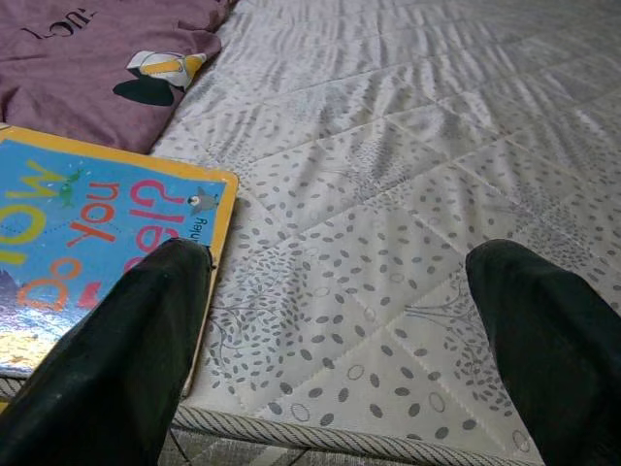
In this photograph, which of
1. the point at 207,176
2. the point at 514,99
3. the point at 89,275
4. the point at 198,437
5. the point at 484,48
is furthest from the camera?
the point at 484,48

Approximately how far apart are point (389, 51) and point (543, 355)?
1.944 feet

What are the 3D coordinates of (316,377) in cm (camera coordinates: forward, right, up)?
(23.0, 0.4, -8.5)

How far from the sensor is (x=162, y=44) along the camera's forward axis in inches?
18.71

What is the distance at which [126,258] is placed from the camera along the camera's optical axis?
0.251m

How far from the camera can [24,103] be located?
1.020ft

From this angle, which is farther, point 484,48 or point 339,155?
point 484,48

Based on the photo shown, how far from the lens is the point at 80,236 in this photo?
0.253 m

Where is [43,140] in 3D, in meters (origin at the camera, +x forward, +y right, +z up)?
(0.288, -0.194, 0.065)

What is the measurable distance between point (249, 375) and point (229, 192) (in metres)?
0.135

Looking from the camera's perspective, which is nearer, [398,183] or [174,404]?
[174,404]

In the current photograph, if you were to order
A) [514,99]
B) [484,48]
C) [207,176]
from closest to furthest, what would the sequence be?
[207,176] < [514,99] < [484,48]

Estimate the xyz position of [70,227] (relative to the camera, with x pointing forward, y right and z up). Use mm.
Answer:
(255, -155, 1)

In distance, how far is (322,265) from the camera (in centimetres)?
28.8

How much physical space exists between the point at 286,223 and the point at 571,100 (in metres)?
0.480

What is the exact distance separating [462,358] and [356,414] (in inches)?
3.08

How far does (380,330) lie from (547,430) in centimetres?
18.6

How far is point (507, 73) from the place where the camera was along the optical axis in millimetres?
587

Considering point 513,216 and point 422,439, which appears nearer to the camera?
point 422,439

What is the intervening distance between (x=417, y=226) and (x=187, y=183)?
185 millimetres

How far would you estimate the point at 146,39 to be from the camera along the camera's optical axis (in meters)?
0.477

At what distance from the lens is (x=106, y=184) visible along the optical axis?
27.8 cm

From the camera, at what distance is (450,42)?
0.648 meters
